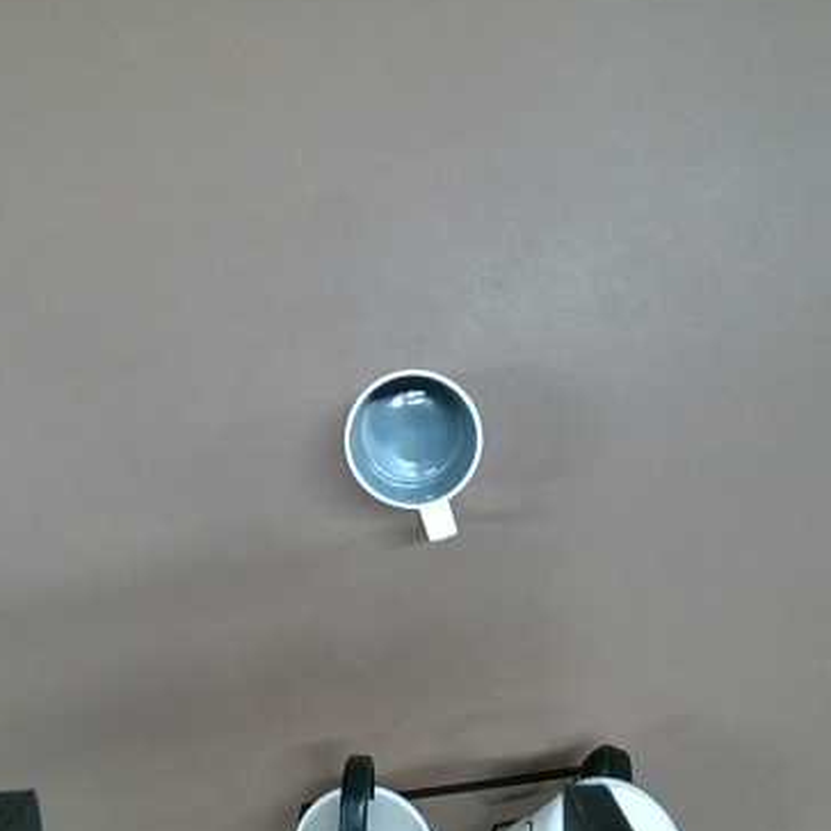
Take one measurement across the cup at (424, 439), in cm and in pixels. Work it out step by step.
Physical span ≈ 9.1 cm
Edge pixels: (381, 501), (460, 389)
Apparent span = √((460 - 381)² + (501 - 389)²) = 137 px
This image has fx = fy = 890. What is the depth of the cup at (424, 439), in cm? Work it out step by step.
Distance = focal length × physical span / apparent span = 890 × 9.1 / 137 = 59.1 cm
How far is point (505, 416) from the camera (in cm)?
61.8
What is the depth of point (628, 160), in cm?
59.5
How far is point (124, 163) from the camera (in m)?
0.618
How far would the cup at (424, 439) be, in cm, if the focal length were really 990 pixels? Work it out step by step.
Distance = focal length × physical span / apparent span = 990 × 9.1 / 137 = 65.8 cm
